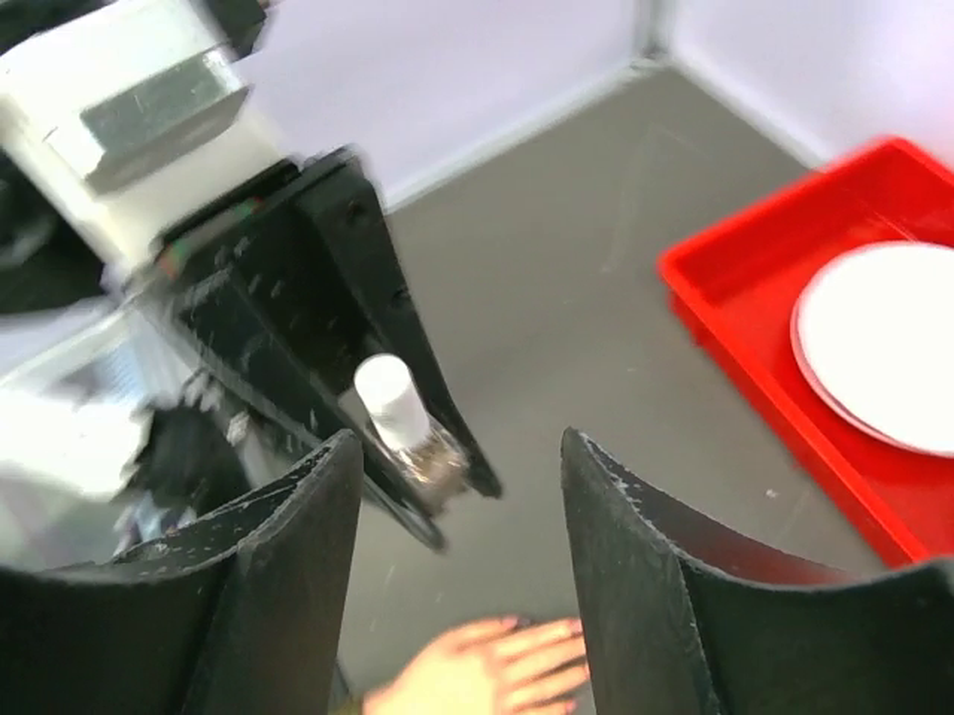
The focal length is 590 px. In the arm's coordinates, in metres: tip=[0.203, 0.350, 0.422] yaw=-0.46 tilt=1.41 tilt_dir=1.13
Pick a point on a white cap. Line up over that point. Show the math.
White cap: pixel (385, 388)
Spot straight below the gripper: (531, 624)
Gap right in the picture ≈ -0.023 m
Gap up in the picture ≈ 0.020 m
Picture right, in the arm's axes = (cos(yaw), sin(yaw)) = (cos(-0.46), sin(-0.46)) = (0.896, -0.444)
Picture up, in the arm's axes = (-sin(yaw), cos(yaw)) = (0.444, 0.896)
Move = gap right · picture right + gap up · picture up = -0.023 · (0.896, -0.444) + 0.020 · (0.444, 0.896) = (-0.012, 0.028) m
New position = tip + move = (0.203, 0.350) + (-0.012, 0.028) = (0.191, 0.378) m
Length of the move = √((-0.012)² + 0.028²) = 0.030 m
Lined up to begin with (within 0.02 m)? 0.030 ≥ 0.02, so no
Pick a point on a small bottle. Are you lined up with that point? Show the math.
Small bottle: pixel (422, 447)
Spot straight below the gripper: (531, 624)
Gap right in the picture ≈ -0.019 m
Gap up in the picture ≈ 0.014 m
Picture right, in the arm's axes = (cos(yaw), sin(yaw)) = (cos(-0.46), sin(-0.46)) = (0.896, -0.444)
Picture up, in the arm's axes = (-sin(yaw), cos(yaw)) = (0.444, 0.896)
Move = gap right · picture right + gap up · picture up = -0.019 · (0.896, -0.444) + 0.014 · (0.444, 0.896) = (-0.011, 0.021) m
New position = tip + move = (0.203, 0.350) + (-0.011, 0.021) = (0.192, 0.371) m
Length of the move = √((-0.011)² + 0.021²) = 0.024 m
Lined up (within 0.02 m)? 0.024 ≥ 0.02, so no
